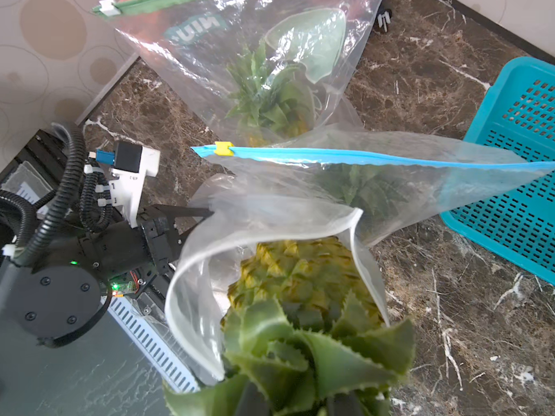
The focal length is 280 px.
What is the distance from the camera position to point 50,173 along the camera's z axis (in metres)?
0.609

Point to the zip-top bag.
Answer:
(416, 183)

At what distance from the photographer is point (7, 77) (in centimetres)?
54.6

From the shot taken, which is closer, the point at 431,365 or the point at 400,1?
the point at 431,365

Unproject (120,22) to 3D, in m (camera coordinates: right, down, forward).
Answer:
(-0.143, -0.159, 0.268)

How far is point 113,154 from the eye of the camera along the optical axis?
0.338 m

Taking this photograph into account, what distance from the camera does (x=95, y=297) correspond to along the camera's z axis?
258mm

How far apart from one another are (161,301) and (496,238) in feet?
1.927

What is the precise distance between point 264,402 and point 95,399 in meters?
0.599

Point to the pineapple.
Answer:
(297, 286)

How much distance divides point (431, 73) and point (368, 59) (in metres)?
0.122

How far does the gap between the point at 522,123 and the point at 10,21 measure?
2.881 ft

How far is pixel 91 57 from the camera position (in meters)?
0.631

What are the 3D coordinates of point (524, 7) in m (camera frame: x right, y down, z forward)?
(0.450, -0.340, 0.474)

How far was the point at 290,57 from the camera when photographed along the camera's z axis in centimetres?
30.3

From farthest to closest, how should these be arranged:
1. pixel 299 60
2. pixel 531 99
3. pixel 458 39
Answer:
pixel 458 39
pixel 531 99
pixel 299 60

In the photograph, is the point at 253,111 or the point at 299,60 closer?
the point at 299,60

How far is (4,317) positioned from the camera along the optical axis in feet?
0.755

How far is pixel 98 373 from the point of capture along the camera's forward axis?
50.8cm
